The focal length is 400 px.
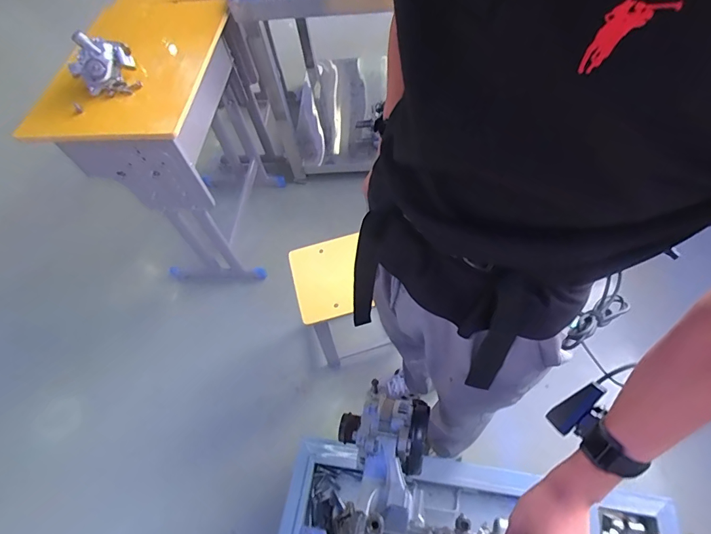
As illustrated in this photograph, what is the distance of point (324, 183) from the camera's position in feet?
5.828

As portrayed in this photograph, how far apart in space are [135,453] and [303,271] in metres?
1.033

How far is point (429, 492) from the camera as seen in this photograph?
3.294 feet

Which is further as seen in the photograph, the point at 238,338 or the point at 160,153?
the point at 238,338

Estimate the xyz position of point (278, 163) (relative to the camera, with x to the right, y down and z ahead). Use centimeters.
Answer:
(-34.3, -46.6, 183.8)

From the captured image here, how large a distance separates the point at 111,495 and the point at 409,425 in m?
1.358

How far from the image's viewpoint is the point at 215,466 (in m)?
1.538

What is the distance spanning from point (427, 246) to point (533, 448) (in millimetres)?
998

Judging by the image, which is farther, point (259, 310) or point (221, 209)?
point (221, 209)

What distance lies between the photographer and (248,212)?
1.590 meters

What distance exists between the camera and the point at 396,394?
126.3 cm

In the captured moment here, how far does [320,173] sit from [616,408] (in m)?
1.564

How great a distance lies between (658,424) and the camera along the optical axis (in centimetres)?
35.8

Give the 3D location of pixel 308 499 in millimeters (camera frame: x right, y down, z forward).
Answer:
(-118, 590, 1029)

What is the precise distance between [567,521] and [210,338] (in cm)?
137.3

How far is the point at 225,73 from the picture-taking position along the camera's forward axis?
127.1 centimetres

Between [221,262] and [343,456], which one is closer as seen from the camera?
[343,456]

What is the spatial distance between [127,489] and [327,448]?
938 millimetres

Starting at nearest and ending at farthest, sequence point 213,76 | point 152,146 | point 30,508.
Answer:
point 152,146 < point 213,76 < point 30,508

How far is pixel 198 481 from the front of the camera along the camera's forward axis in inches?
60.91

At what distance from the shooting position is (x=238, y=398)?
1508 millimetres

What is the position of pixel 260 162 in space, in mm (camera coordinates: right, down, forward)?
(-418, -463, 1806)

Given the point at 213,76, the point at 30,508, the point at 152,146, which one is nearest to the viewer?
the point at 152,146
